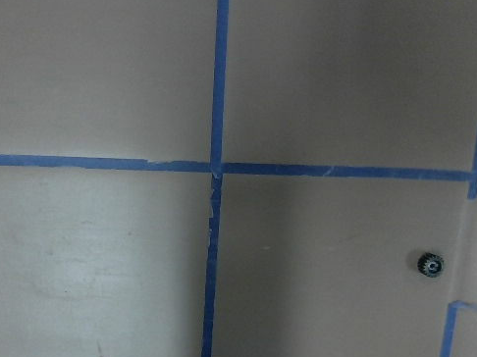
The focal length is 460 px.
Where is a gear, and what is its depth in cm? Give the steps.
Location: (431, 263)
Edge pixels: (418, 261), (443, 269)
Apparent size = sqrt((443 - 418)^2 + (269 - 261)^2) = 26 px
Actual size: about 2.6 cm
Distance = focal length * actual size / apparent size = 460 * 2.6 / 26 = 46.0 cm
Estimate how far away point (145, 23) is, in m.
0.395
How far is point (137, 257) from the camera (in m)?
0.434
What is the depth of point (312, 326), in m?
0.451
